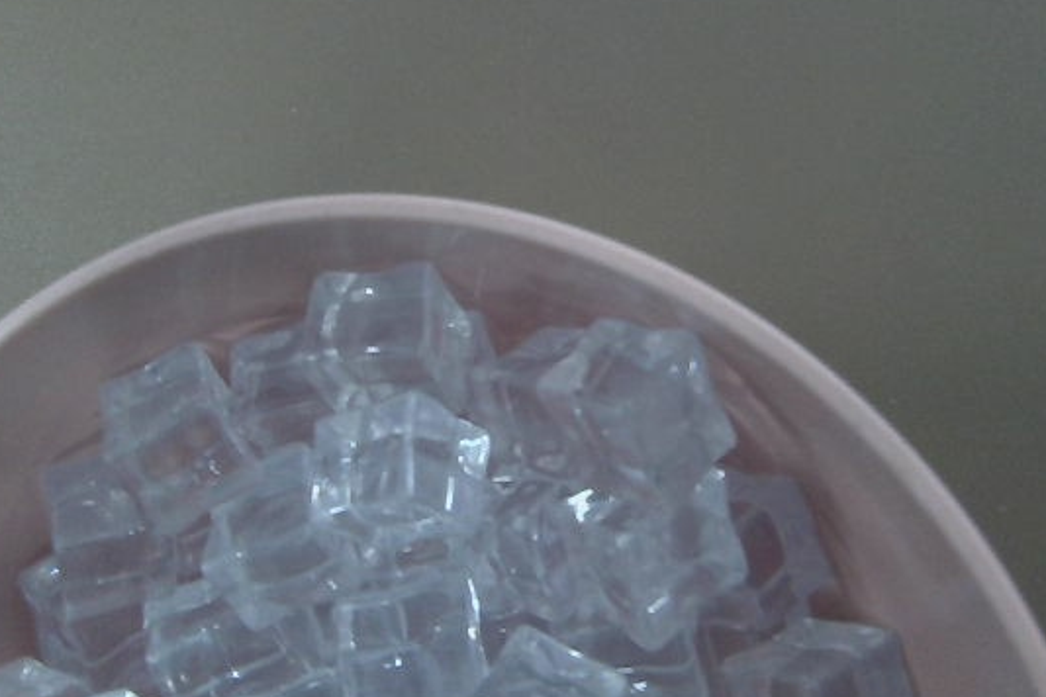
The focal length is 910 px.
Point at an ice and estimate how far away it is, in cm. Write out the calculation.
Position in the image: (825, 684)
Edge pixels: (729, 686), (909, 686)
Size in pixels = 909 - 729 = 180 px
Actual size ≈ 3.0 cm
Depth = focal length × actual size / size in pixels = 910 × 3.0 / 180 = 15.2 cm
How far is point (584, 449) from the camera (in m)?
0.156
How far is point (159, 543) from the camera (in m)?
0.170
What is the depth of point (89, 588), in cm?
17.0
